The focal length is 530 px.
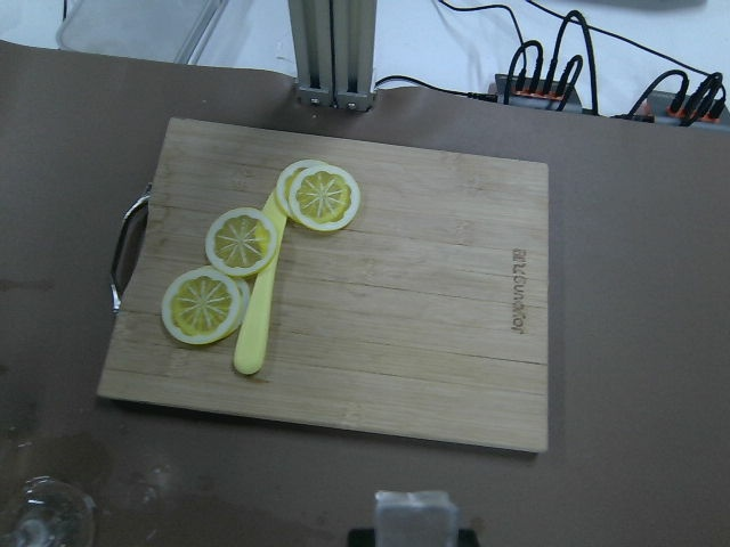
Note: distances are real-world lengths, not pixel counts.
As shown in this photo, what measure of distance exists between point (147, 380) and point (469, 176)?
303mm

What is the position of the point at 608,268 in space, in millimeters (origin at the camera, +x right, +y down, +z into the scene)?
(204, -3, 444)

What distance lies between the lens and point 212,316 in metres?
0.397

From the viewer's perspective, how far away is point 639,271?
1.457 feet

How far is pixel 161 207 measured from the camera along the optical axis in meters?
0.430

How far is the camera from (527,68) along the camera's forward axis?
59.6 centimetres

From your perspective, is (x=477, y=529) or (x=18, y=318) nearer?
(x=477, y=529)

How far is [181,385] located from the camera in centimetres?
38.7

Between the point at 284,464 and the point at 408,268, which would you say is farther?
the point at 408,268

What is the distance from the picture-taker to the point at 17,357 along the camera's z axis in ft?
1.325

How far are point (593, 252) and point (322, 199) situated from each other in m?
0.234

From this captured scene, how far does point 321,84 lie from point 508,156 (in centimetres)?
17.7

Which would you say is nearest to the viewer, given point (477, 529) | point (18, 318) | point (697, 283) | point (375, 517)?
point (375, 517)

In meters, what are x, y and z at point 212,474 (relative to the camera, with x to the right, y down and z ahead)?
(-0.112, 0.147, 0.383)

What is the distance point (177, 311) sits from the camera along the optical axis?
39.6 cm

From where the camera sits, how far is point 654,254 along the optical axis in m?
0.450

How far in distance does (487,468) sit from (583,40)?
53.7 centimetres

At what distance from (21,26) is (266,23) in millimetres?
293

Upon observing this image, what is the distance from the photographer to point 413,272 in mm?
421

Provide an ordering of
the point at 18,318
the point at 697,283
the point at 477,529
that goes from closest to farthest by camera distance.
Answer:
the point at 477,529
the point at 18,318
the point at 697,283

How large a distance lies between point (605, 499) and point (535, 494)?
0.051 metres

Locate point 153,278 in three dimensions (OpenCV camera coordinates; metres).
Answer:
(-0.166, 0.005, 0.411)

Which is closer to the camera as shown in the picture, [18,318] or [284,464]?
[284,464]
